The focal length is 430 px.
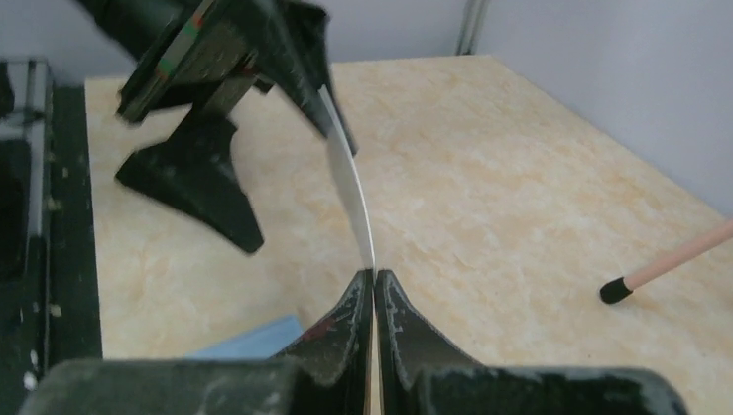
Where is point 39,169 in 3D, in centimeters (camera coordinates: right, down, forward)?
(-32.7, -3.8, 44.3)

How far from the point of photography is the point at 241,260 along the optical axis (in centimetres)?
38.6

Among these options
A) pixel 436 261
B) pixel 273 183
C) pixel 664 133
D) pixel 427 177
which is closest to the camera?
pixel 436 261

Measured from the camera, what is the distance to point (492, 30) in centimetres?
85.0

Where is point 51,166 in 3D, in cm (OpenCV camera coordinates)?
(-32.4, -4.2, 45.6)

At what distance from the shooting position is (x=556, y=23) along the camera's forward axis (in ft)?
2.342

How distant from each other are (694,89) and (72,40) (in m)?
0.845

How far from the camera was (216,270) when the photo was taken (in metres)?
0.375

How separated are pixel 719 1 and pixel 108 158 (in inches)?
28.81

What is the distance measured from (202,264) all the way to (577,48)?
0.657 meters

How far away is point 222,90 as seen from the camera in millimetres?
256

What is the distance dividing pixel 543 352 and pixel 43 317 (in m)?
0.393

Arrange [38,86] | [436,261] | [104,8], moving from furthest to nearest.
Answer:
[38,86], [436,261], [104,8]

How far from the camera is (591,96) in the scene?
0.685m

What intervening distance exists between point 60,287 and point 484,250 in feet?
1.237

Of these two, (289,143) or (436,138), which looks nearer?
(289,143)

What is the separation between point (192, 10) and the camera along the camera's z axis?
0.191 metres

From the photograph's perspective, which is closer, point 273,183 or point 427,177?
point 273,183

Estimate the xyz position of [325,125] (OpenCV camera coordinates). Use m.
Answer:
(-0.018, -0.036, 0.193)

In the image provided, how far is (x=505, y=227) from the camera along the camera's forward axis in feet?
1.533

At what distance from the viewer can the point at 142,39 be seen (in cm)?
21.7

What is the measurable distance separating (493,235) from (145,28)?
0.362 metres
